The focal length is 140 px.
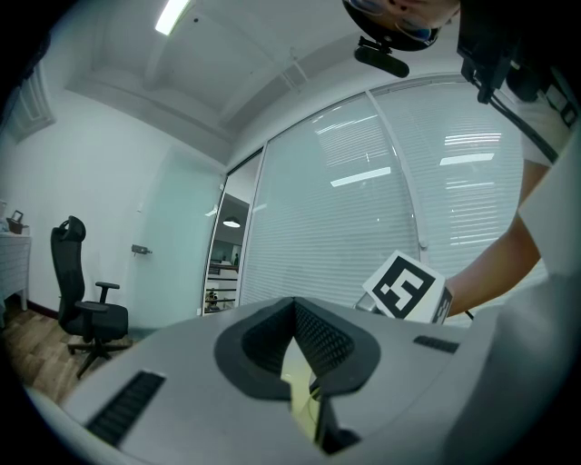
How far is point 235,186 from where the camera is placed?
86.75 inches

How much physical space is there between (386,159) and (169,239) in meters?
2.118

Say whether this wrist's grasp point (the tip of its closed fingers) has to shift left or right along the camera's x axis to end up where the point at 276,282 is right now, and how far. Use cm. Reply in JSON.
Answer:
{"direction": "left", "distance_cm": 9.9}

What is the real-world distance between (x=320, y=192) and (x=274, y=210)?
1.203 feet

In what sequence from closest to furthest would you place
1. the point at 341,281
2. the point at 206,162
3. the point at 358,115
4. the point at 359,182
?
1. the point at 341,281
2. the point at 359,182
3. the point at 358,115
4. the point at 206,162

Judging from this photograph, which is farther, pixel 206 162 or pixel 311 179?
pixel 206 162

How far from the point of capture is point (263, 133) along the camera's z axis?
1505 mm

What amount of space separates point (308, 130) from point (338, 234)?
3.157ft

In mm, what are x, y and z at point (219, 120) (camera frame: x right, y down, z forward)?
(-1289, -1979, 1887)

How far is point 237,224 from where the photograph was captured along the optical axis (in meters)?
3.208

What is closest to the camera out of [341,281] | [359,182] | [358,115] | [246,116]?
[341,281]

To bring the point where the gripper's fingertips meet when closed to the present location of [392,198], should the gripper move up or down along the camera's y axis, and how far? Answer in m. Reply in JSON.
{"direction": "up", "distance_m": 0.200}

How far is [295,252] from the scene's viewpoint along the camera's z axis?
2.549 feet

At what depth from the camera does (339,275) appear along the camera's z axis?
59.4 centimetres

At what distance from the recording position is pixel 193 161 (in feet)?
5.076

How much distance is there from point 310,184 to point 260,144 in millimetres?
1056

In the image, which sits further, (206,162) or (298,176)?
(206,162)

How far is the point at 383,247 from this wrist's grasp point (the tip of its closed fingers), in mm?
555

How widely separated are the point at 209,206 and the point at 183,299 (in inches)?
50.04

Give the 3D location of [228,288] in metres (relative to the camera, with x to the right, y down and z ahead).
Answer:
(-1.022, 0.937, 2.011)

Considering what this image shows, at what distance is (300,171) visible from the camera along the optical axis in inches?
36.59

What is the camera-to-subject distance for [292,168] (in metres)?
0.992

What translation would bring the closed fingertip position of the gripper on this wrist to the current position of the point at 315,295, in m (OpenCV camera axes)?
(0.111, 0.269, 0.525)

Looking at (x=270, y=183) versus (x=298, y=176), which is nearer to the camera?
(x=298, y=176)

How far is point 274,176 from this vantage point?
3.609 ft

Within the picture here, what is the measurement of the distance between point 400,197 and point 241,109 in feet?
8.954

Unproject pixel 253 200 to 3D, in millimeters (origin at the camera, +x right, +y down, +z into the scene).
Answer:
(-334, -271, 1177)
